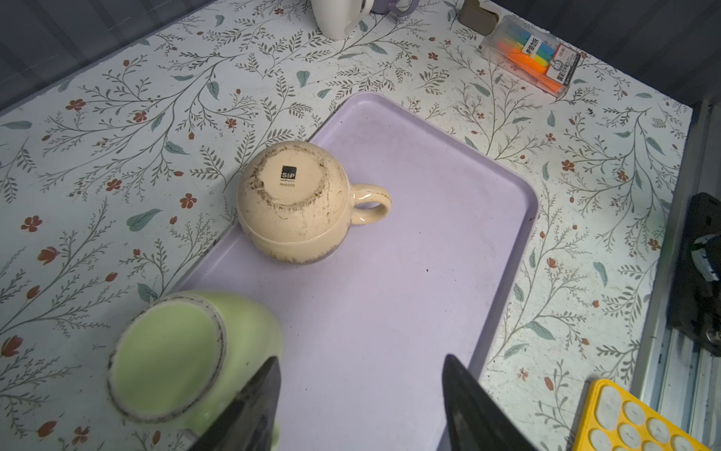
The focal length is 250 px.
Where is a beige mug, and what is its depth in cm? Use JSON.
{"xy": [293, 199], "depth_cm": 18.7}
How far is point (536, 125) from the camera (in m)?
0.367
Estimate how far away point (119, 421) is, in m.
0.202
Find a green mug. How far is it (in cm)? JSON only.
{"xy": [175, 351], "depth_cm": 13.5}
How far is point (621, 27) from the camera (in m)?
0.424
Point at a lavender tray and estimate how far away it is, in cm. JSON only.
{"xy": [429, 194], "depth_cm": 30.4}
